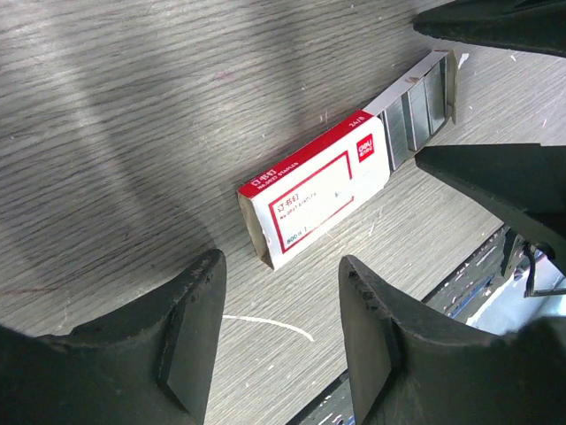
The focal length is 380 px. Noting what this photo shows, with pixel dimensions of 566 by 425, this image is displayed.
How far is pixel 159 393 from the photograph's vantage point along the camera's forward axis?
2.84 inches

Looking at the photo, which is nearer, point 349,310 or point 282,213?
point 349,310

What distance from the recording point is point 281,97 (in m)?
0.14

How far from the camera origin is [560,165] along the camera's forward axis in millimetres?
182

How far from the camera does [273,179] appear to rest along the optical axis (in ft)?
0.46

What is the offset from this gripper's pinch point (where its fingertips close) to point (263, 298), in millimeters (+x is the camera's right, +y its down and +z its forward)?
(-7, 22, 30)

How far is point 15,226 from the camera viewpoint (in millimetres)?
100

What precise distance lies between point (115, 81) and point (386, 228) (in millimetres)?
172

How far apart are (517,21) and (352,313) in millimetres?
113

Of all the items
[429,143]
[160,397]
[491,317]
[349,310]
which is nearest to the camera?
[160,397]

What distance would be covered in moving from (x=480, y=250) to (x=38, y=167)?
14.62 inches

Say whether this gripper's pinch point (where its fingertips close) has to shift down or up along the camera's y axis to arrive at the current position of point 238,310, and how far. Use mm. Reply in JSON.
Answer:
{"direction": "down", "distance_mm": 25}

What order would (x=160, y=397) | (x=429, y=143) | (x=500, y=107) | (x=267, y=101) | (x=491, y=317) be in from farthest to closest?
(x=491, y=317), (x=500, y=107), (x=429, y=143), (x=267, y=101), (x=160, y=397)

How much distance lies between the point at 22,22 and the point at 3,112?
0.02m

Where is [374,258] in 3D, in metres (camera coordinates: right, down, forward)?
(0.056, 0.028, 0.233)

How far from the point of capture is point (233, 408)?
20.1cm

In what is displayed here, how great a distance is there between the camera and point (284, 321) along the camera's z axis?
0.650 feet

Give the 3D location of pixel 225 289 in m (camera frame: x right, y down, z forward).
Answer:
(-0.022, 0.030, 0.147)

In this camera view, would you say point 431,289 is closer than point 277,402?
No

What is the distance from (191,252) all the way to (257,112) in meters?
0.06

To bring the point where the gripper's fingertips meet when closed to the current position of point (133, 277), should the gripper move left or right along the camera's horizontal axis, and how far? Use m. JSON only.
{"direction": "left", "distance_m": 0.049}

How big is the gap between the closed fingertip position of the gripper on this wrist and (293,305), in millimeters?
58

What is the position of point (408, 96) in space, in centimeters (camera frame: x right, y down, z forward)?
(5.6, -5.2, 17.1)

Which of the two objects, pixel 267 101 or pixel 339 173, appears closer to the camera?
pixel 267 101

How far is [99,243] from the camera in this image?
117 millimetres

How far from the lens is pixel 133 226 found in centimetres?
12.2

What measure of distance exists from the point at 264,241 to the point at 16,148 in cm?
8.5
